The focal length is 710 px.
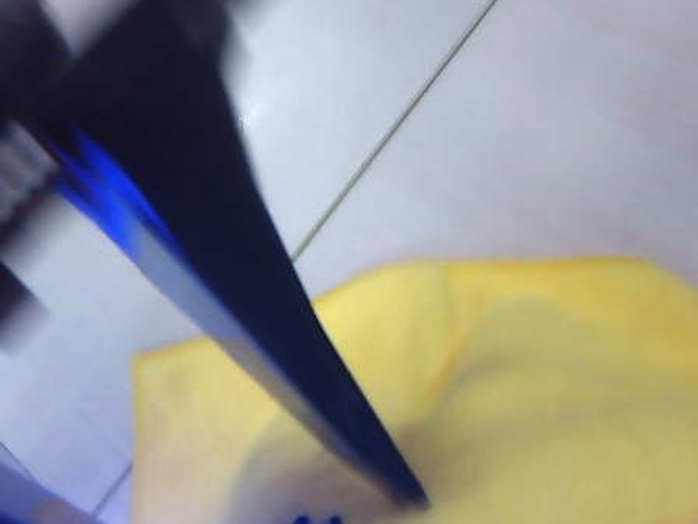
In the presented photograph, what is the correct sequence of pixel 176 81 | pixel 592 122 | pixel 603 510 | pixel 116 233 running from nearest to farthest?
pixel 176 81 < pixel 116 233 < pixel 603 510 < pixel 592 122

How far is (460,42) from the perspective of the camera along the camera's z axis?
1.033 feet

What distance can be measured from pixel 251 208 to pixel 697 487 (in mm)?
199

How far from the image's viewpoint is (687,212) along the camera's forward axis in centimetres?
26.8

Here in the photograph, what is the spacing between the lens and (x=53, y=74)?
4.39 inches

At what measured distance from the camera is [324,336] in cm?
12.1

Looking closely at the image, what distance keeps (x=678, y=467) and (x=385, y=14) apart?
227 millimetres

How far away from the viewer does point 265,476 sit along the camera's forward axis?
276 millimetres

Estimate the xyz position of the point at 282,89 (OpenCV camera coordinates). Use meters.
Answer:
(-0.031, -0.081, 0.333)

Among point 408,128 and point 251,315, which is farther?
point 408,128

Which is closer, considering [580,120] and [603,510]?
[603,510]

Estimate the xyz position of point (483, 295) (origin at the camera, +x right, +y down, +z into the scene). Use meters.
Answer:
(0.053, 0.013, 0.274)

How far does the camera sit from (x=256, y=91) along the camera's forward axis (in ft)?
1.106

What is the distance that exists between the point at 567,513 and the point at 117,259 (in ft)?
0.719

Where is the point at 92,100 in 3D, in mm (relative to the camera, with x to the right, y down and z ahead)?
(-35, -22, 98)

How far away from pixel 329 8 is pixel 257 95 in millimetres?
54

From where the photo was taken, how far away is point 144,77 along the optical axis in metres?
0.101

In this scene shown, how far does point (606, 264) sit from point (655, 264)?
0.058 ft

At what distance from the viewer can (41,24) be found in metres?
0.113

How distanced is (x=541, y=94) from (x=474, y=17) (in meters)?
0.050

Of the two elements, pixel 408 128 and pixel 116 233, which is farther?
pixel 408 128

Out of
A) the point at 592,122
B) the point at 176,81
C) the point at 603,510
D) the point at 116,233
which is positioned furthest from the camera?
the point at 592,122

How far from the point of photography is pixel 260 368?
129 mm
